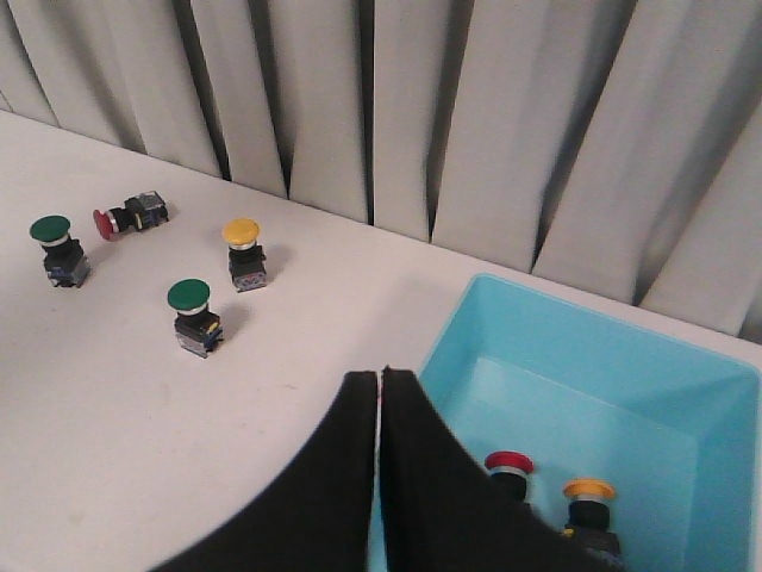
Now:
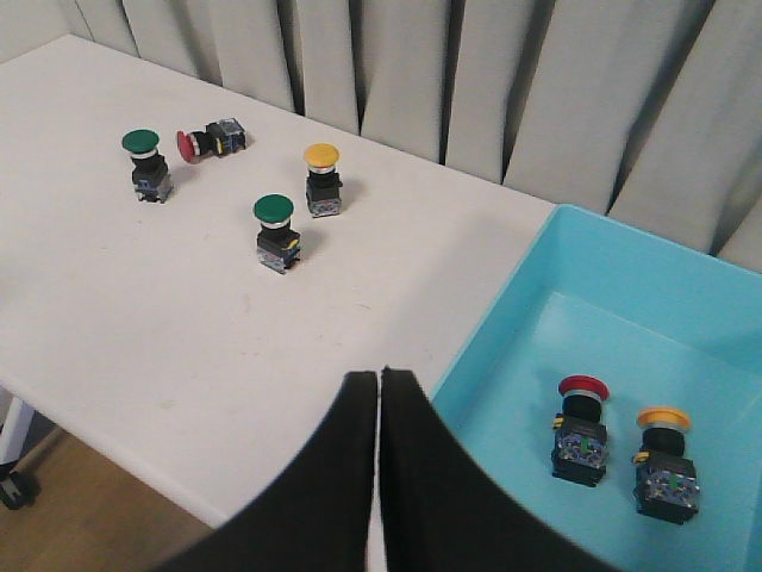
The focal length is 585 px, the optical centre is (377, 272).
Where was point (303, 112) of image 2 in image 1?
[229, 177]
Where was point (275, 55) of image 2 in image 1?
[195, 123]
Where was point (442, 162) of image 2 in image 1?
[370, 222]
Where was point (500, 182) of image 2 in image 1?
[428, 240]
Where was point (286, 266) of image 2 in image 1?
[208, 349]
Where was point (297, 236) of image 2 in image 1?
[216, 319]
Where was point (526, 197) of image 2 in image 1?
[454, 254]
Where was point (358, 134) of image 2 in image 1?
[287, 197]
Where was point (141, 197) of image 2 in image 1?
[55, 283]
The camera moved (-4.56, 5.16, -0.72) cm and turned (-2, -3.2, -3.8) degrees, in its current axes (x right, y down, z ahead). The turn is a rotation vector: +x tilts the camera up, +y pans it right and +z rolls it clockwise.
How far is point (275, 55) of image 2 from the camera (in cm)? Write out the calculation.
In image 1: (195, 123)
Lens distortion: small
With the camera's turn undone = (195, 123) rotated by (2, 3.2, 3.8) degrees = (239, 93)
Shift in y = 93 - 55 = 38 px
Pixels from centre = 93 - 272 = -179 px
Depth = (focal length · move down - pixels from centre · move ahead) / shift = (585 · 5.16 - (-179) · (-0.72)) / 38 = (3018.6 - 128.88) / 38 = 2889.72 / 38 = 76.0 cm
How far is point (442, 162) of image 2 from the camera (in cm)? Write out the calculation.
In image 1: (370, 222)
Lens distortion: small
With the camera's turn undone = (370, 222) rotated by (2, 3.2, 3.8) degrees = (407, 202)
Shift in y = 202 - 162 = 40 px
Pixels from centre = 202 - 272 = -70 px
Depth = (focal length · move down - pixels from centre · move ahead) / shift = (585 · 5.16 - (-70) · (-0.72)) / 40 = (3018.6 - 50.4) / 40 = 2968.2 / 40 = 74.2 cm
